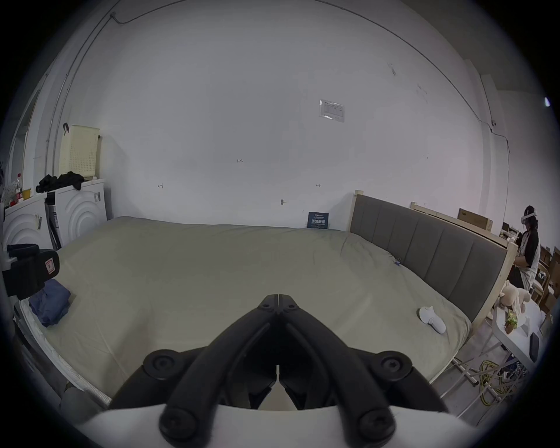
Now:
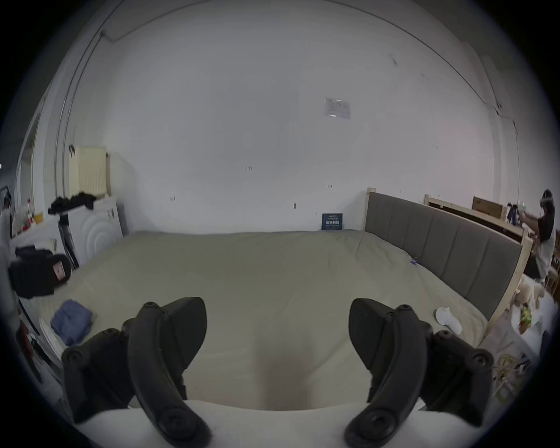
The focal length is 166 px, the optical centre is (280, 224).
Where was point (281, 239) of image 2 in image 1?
[266, 234]
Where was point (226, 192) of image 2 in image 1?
[215, 183]
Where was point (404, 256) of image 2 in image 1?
[388, 257]
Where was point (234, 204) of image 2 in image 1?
[222, 196]
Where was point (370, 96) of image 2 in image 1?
[366, 102]
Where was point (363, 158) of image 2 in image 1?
[353, 162]
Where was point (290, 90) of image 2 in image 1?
[288, 89]
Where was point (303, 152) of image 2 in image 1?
[294, 150]
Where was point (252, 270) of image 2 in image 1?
[236, 261]
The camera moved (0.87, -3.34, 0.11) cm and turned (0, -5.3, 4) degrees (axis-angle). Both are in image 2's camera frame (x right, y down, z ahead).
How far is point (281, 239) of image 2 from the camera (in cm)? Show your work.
Same point in image 1: (266, 234)
Lens distortion: small
Without the rotation = (266, 234) rotated by (0, 5.3, -4) degrees = (282, 234)
Parallax in y = 234 - 239 = -5 px, too small to triangulate
Depth by eye: about 107.9 cm
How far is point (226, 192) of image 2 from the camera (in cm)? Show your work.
Same point in image 1: (215, 183)
Lens distortion: small
Without the rotation = (215, 183) rotated by (0, 5.3, -4) degrees = (230, 188)
Parallax in x = 230 - 226 = 4 px, too small to triangulate
Depth by eye: about 117.9 cm
